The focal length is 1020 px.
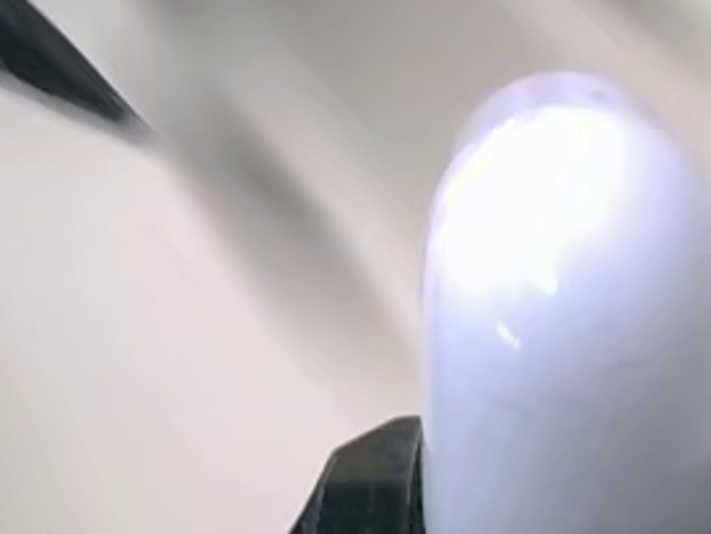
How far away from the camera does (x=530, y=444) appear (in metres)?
0.062

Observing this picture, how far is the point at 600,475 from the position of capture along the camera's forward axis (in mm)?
61

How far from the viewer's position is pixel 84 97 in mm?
180

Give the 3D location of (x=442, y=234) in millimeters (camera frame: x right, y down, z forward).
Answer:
(6, -2, 69)

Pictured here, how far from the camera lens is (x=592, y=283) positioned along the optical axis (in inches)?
2.41

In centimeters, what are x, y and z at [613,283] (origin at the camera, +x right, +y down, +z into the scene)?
(1.6, 0.1, 6.1)

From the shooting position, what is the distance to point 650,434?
6.1 centimetres

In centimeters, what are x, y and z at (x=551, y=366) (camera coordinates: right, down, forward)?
(1.2, 0.6, 6.1)

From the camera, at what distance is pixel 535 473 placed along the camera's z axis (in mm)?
62

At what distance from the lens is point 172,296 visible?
216 mm

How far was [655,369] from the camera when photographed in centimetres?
6.1

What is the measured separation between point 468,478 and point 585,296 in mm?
14

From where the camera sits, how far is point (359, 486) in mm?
73
